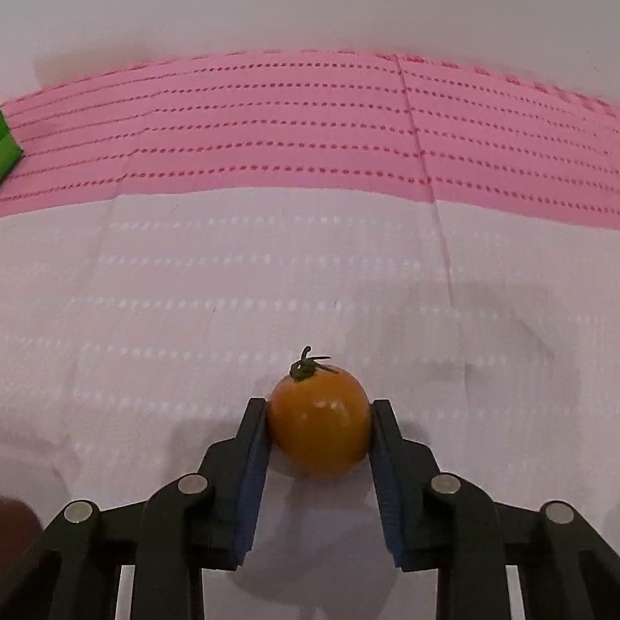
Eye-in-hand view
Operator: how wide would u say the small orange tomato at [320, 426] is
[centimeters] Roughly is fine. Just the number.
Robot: 3
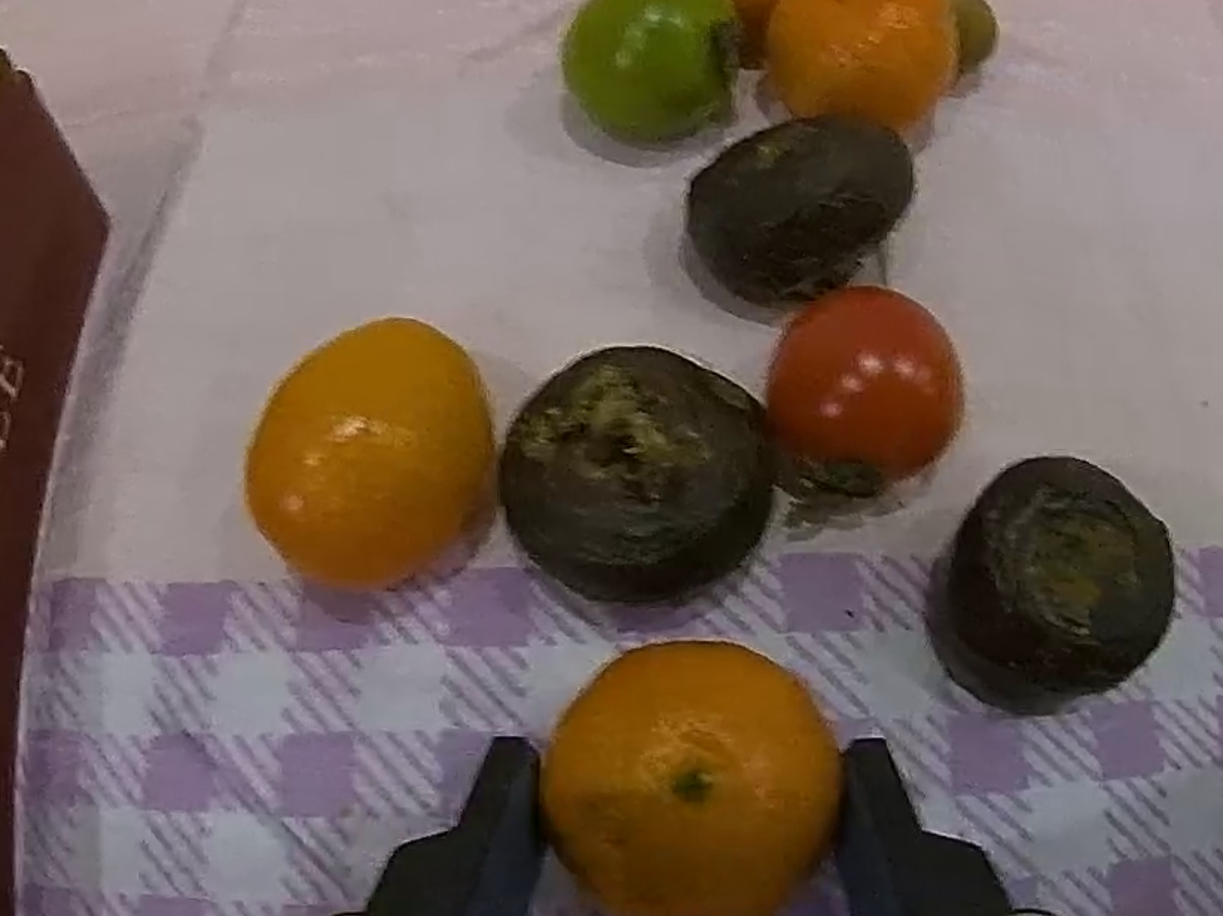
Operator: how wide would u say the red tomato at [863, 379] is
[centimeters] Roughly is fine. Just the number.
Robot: 3
